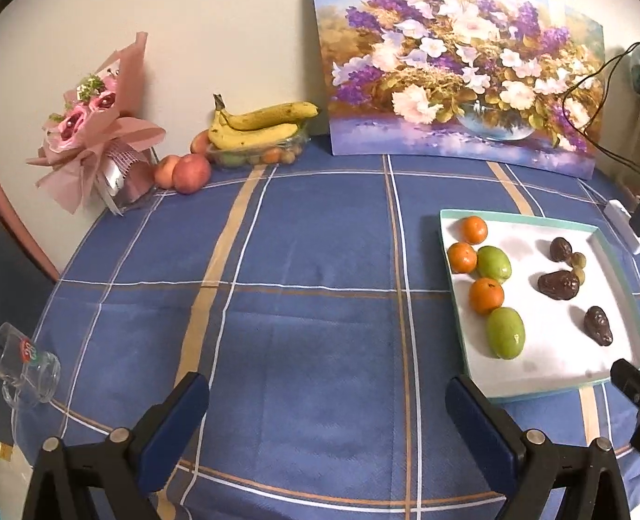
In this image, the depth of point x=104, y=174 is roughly 14.9 in.
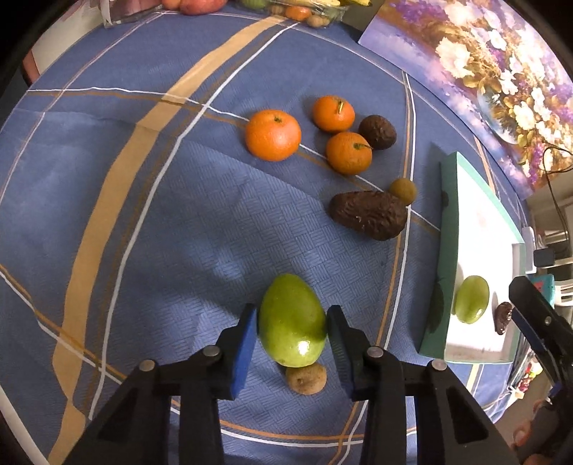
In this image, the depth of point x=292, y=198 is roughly 5.9 in.
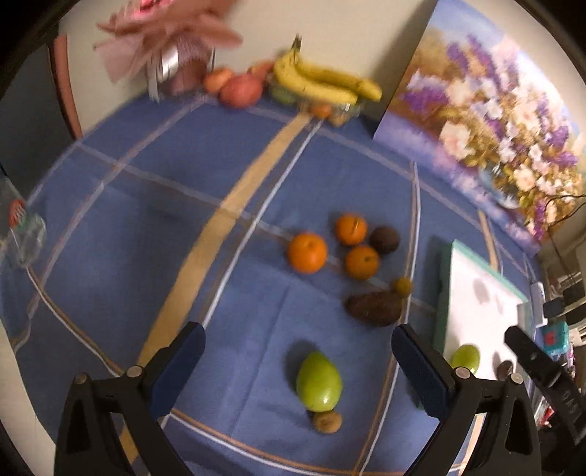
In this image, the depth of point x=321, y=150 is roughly 12.8 in.
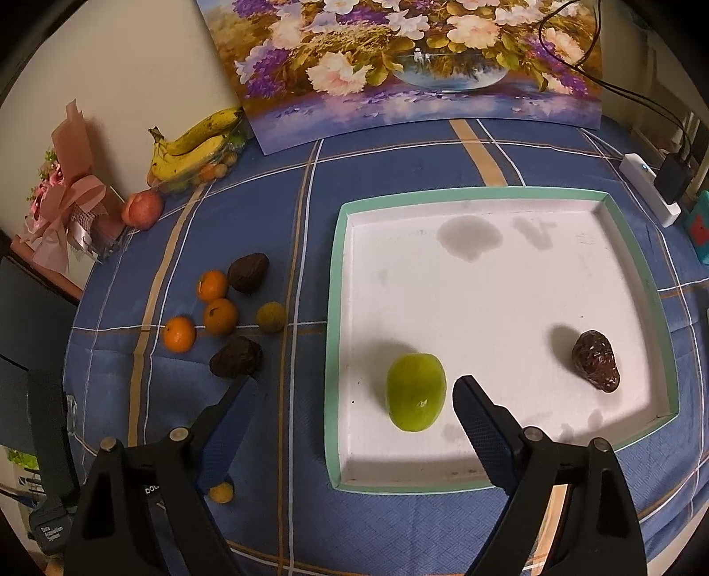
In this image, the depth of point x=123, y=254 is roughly 16.1 in.
